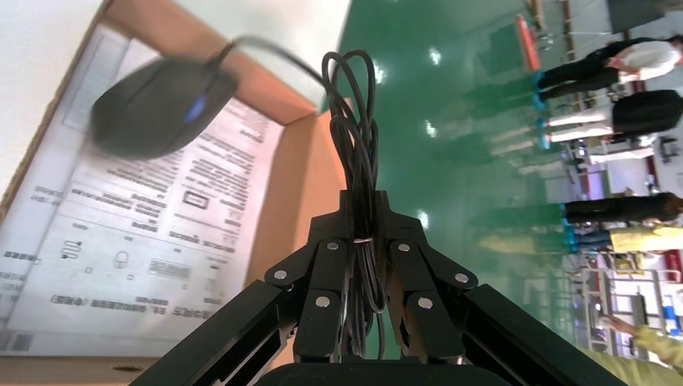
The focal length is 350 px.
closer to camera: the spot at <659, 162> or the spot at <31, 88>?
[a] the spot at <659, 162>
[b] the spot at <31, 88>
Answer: [b] the spot at <31, 88>
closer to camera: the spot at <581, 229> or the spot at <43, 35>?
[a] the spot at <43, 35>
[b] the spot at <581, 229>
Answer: [a] the spot at <43, 35>
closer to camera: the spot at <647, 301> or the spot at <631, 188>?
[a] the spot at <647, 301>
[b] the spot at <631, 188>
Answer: [a] the spot at <647, 301>
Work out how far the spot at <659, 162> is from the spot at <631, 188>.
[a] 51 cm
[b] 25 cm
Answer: [a] 51 cm
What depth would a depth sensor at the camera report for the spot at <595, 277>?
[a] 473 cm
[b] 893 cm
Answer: [a] 473 cm
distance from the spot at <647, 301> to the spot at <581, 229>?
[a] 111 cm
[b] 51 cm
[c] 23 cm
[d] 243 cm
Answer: [a] 111 cm
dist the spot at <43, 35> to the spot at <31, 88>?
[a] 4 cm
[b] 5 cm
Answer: [a] 4 cm
